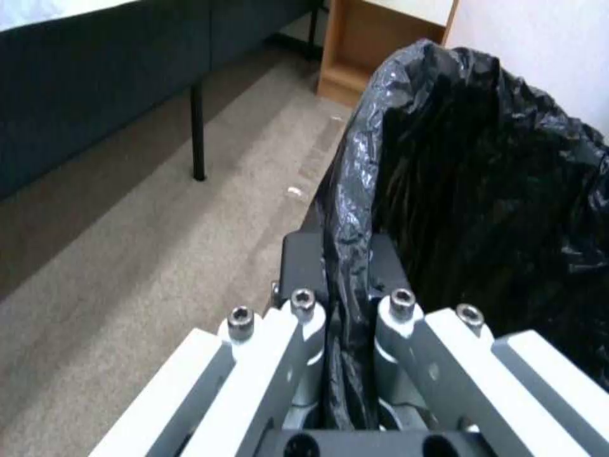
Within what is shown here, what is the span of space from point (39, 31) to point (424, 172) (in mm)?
334

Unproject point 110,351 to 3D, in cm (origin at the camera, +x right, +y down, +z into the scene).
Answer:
(-27.4, 13.1, 43.1)

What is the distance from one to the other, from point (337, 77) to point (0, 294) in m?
1.04

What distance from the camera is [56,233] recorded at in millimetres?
541

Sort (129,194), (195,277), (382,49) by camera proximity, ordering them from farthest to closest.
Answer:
1. (382,49)
2. (129,194)
3. (195,277)

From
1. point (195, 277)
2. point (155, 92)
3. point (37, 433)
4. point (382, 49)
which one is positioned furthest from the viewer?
point (382, 49)

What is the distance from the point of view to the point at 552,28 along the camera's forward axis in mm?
1207

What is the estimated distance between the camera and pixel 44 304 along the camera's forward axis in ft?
1.49

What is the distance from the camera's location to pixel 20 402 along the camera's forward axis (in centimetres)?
37.1

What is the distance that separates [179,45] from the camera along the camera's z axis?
19.29 inches

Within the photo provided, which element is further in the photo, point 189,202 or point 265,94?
point 265,94

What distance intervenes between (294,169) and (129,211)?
1.303 feet

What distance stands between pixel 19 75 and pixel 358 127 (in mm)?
311

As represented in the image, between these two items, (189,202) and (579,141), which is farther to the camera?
(189,202)

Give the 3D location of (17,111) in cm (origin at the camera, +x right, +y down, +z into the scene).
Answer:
(-25.4, -7.7, 27.1)

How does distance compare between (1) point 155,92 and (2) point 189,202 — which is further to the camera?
(2) point 189,202

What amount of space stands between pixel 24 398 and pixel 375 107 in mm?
486

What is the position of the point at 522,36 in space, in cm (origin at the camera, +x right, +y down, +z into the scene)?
(88.3, -58.2, 124.5)

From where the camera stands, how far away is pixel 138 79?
0.42 meters

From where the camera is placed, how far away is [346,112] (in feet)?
3.73

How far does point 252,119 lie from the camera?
95.7 centimetres

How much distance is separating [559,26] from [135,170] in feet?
5.07

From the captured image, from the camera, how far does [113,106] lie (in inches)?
15.01
